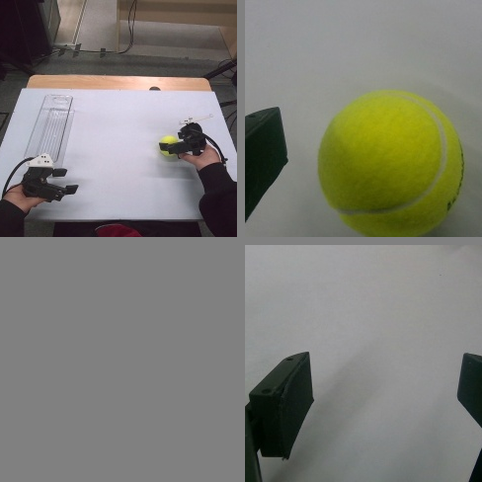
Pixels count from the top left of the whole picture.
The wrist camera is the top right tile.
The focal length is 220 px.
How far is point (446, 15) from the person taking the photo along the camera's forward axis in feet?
0.53

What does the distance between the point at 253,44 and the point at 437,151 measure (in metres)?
0.21

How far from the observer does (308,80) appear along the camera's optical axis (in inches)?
6.93

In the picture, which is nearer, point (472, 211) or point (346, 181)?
point (346, 181)

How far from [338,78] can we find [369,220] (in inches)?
4.60

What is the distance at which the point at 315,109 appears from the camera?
0.16 meters

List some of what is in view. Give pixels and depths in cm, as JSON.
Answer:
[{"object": "tennis ball", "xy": [390, 163], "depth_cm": 7.0}]

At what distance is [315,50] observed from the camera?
185 mm

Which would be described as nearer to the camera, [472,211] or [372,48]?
[472,211]

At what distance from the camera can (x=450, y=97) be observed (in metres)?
0.14

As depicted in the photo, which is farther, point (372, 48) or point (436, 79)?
point (372, 48)

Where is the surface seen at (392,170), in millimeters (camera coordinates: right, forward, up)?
(10, 70, -17)

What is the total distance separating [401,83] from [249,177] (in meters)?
0.11

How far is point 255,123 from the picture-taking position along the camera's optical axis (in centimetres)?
7.4

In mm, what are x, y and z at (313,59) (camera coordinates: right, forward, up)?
(-41, 182, 49)

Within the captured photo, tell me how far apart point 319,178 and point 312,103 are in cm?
8.9

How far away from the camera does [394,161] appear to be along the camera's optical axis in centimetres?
7.0

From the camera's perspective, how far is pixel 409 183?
0.07 metres
